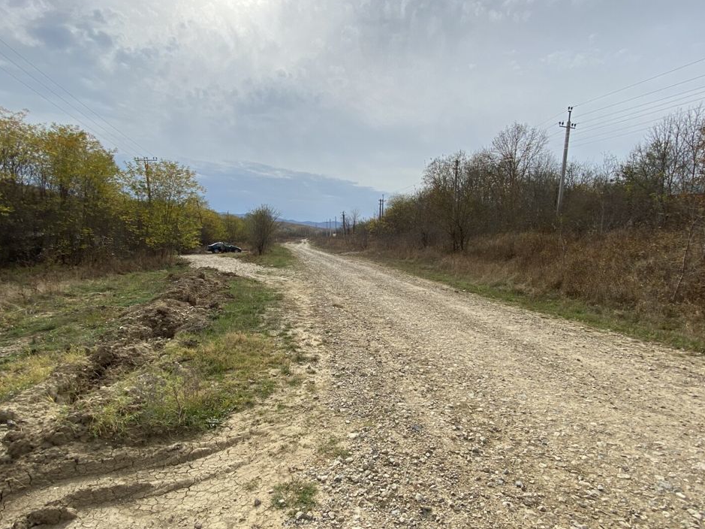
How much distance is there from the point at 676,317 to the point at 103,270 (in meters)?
26.2

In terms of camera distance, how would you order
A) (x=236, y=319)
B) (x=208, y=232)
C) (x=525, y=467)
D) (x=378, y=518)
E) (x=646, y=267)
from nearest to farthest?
(x=378, y=518) → (x=525, y=467) → (x=236, y=319) → (x=646, y=267) → (x=208, y=232)

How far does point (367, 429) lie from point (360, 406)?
62 centimetres

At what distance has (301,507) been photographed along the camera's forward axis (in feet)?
10.4

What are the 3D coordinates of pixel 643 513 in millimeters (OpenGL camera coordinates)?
(2296, -1964, -2973)

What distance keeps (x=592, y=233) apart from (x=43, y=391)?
70.0 feet

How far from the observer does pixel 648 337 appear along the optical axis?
8282 mm

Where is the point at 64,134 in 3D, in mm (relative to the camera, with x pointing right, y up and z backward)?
(-17276, 7775, -22804)

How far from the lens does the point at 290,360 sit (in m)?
6.74

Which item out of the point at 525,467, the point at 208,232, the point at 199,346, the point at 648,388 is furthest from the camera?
the point at 208,232

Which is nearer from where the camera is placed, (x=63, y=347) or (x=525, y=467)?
(x=525, y=467)

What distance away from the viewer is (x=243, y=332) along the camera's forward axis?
828 cm

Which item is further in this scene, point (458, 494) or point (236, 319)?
point (236, 319)

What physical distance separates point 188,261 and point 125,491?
90.5 ft

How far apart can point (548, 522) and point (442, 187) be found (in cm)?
2914

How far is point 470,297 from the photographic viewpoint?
45.5 ft

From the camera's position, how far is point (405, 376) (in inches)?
234

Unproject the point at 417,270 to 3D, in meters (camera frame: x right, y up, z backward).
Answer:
(4.12, -0.40, -23.67)

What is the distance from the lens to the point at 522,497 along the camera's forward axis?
3.19 metres

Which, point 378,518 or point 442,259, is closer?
point 378,518

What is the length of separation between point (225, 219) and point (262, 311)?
67.4m

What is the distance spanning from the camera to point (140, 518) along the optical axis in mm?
3141

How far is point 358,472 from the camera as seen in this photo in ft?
11.8
